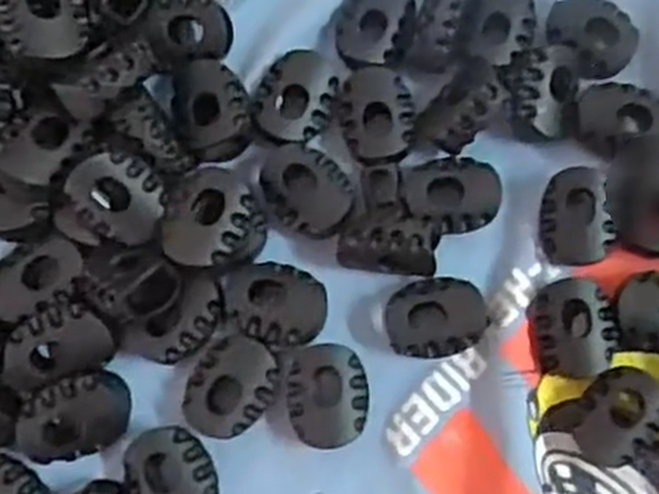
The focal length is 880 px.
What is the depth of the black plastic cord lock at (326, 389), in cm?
18.8
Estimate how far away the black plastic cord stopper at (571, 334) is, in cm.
19.1
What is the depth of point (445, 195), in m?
0.195
